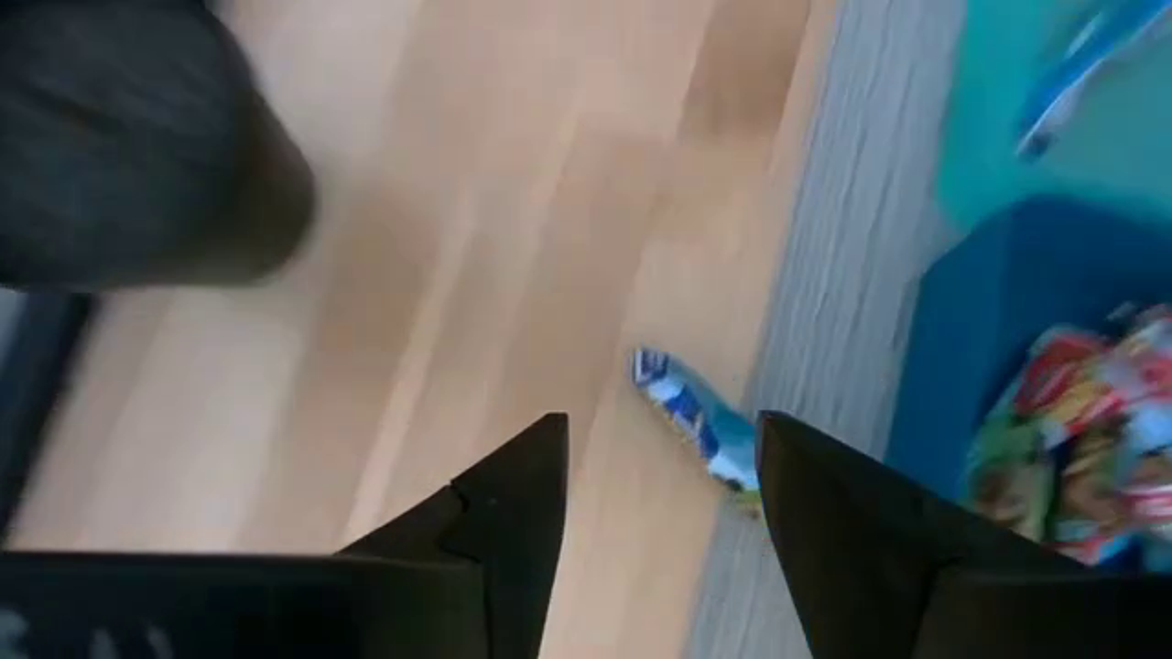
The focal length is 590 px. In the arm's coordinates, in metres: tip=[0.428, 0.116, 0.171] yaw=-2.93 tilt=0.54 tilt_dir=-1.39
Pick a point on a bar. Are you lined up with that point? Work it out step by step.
Bar: at (700, 421)
Going straight down, the gripper lands at: (606, 444)
Error right in the image ≈ 0.040 m
Error up in the image ≈ 0.010 m
Image right, in the arm's axes = (cos(yaw), sin(yaw)) = (cos(-2.93), sin(-2.93)) = (-0.978, -0.210)
Image up, in the arm's axes = (-sin(yaw), cos(yaw)) = (0.210, -0.978)
Move = error right × image right + error up × image up = 0.040 × (-0.978, -0.210) + 0.010 × (0.210, -0.978) = (-0.037, -0.018) m
Goal = tip + move = (0.428, 0.116) + (-0.037, -0.018) = (0.391, 0.098) m
Distance to move = √((-0.037)² + (-0.018)²) = 0.041 m
Lined up (within 0.02 m)? 0.041 ≥ 0.02, so no
